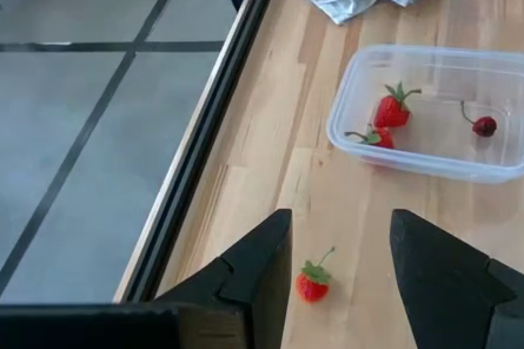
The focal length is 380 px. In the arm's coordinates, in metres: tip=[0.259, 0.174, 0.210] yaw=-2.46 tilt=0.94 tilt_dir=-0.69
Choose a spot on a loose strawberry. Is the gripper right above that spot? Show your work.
Loose strawberry: pixel (311, 283)
Going straight down, the gripper lands at: (403, 337)
Offset right in the picture ≈ -0.069 m
Offset up in the picture ≈ 0.042 m
Picture right, in the arm's axes = (cos(yaw), sin(yaw)) = (cos(-2.46), sin(-2.46)) = (-0.777, -0.630)
Picture up, in the arm's axes = (-sin(yaw), cos(yaw)) = (0.630, -0.777)
Move = offset right × picture right + offset up × picture up = -0.069 × (-0.777, -0.630) + 0.042 × (0.630, -0.777) = (0.080, 0.011) m
Target = tip + move = (0.259, 0.174) + (0.080, 0.011) = (0.339, 0.185) m
Length of the move = √(0.080² + 0.011²) = 0.081 m
Lined up (within 0.02 m)? 0.081 ≥ 0.02, so no
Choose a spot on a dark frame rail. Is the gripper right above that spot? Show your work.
Dark frame rail: pixel (211, 112)
Going straight down, the gripper lands at: (403, 337)
Offset right in the picture ≈ -0.187 m
Offset up in the picture ≈ 0.242 m
Picture right, in the arm's axes = (cos(yaw), sin(yaw)) = (cos(-2.46), sin(-2.46)) = (-0.777, -0.630)
Picture up, in the arm's axes = (-sin(yaw), cos(yaw)) = (0.630, -0.777)
Move = offset right × picture right + offset up × picture up = -0.187 × (-0.777, -0.630) + 0.242 × (0.630, -0.777) = (0.298, -0.070) m
Target = tip + move = (0.259, 0.174) + (0.298, -0.070) = (0.557, 0.104) m
Length of the move = √(0.298² + (-0.070)²) = 0.306 m
Lined up (within 0.02 m)? 0.306 ≥ 0.02, so no
